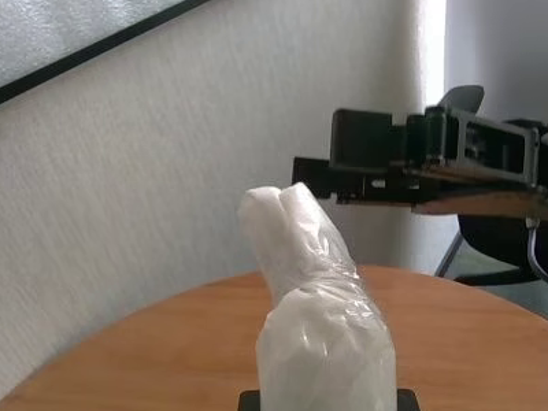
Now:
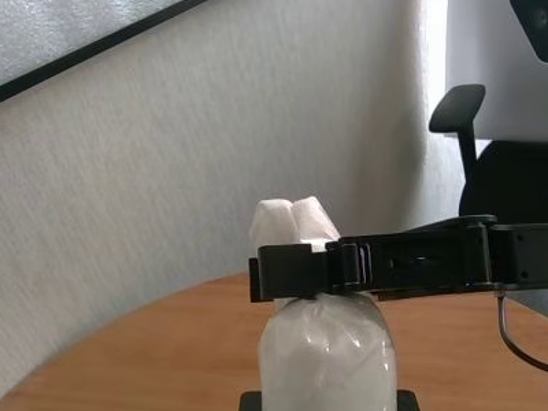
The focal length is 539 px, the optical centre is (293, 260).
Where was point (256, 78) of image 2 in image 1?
[255, 80]
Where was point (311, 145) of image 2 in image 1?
[310, 147]
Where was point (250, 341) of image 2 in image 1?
[248, 344]
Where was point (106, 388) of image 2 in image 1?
[104, 391]
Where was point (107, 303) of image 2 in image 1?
[105, 306]
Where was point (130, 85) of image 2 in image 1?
[128, 88]
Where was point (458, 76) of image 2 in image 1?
[456, 76]
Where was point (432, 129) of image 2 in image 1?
hidden
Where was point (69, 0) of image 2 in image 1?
[66, 3]
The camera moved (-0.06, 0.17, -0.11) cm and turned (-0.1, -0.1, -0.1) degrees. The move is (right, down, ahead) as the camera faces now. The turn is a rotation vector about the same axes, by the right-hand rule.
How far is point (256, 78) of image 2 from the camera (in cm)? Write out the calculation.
Same point in image 1: (255, 80)
Lens distortion: small
Corrected for the turn = (255, 80) rotated by (0.1, 0.1, 0.1) degrees = (256, 79)
Disparity in y = 79 - 78 = 1 px, too small to triangulate
Depth ~ 74.7 cm
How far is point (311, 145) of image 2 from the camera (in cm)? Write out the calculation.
Same point in image 1: (310, 147)
Lens distortion: small
Corrected for the turn = (310, 147) rotated by (0.1, 0.1, 0.1) degrees = (311, 146)
Disparity in y = 146 - 145 = 1 px, too small to triangulate
Depth ~ 90.2 cm
